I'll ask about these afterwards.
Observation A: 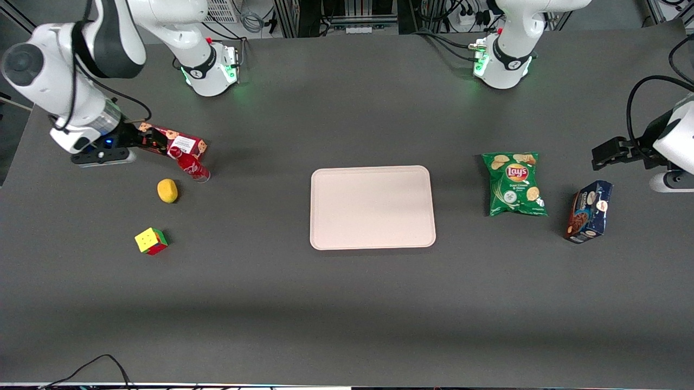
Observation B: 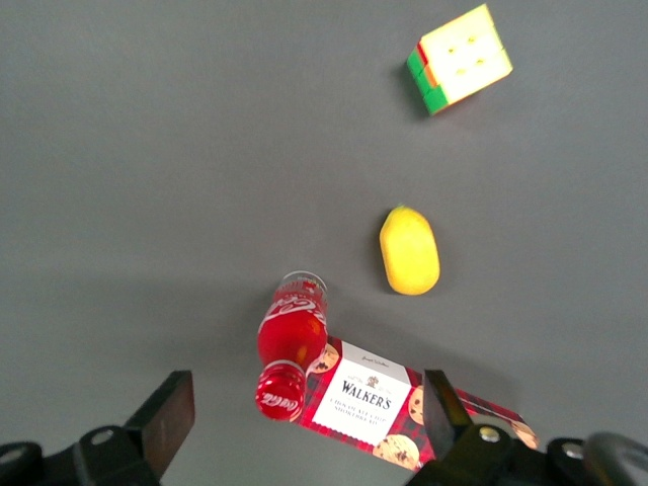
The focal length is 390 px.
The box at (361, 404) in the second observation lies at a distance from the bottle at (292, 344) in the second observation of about 15.8 cm.
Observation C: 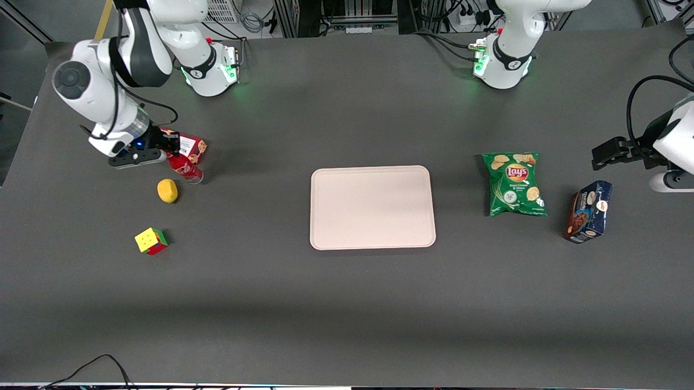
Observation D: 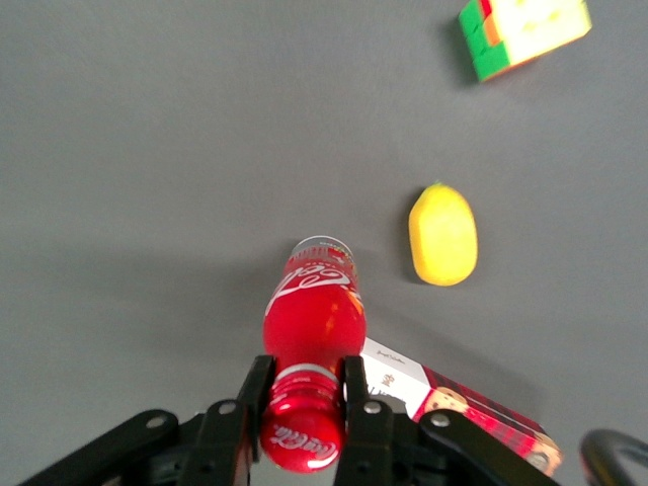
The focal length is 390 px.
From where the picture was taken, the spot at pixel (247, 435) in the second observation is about 42.3 cm away.
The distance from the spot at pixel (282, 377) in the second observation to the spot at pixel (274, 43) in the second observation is 29.4 cm.
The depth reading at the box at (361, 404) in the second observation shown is 37.8 cm.
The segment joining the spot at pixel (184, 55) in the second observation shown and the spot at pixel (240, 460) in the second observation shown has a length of 42.1 cm.
